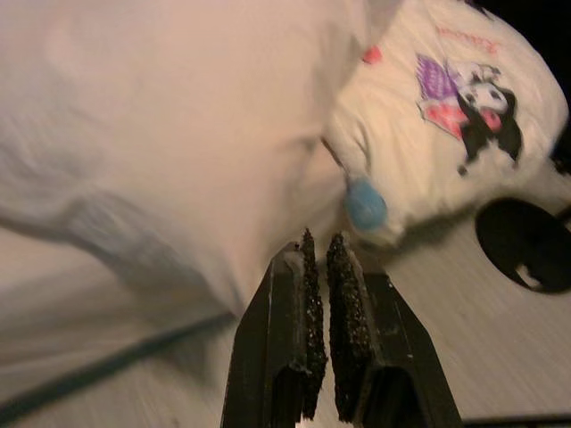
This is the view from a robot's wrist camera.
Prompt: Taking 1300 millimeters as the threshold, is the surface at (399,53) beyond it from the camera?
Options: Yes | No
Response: No

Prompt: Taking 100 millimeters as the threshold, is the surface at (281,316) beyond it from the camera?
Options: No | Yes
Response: No

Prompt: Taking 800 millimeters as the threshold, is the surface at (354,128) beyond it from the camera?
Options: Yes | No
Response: No

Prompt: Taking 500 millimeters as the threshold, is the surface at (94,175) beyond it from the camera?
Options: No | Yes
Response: No

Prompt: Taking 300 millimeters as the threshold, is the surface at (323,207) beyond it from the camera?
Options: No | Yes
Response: Yes

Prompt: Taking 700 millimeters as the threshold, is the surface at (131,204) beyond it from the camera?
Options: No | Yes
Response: No

